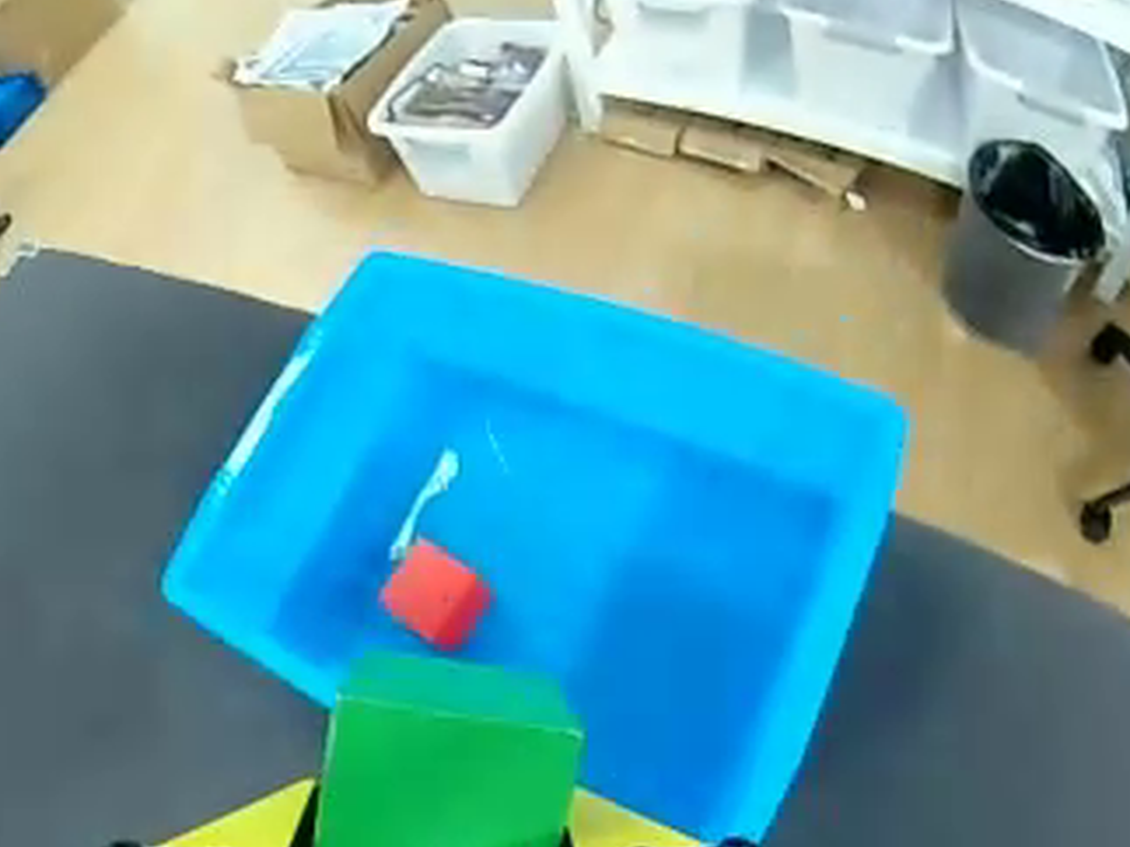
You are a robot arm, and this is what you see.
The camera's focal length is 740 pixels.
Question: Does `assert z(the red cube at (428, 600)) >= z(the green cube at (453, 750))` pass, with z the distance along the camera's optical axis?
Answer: Yes

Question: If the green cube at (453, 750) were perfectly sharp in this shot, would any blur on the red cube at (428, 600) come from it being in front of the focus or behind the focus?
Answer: Behind the focus

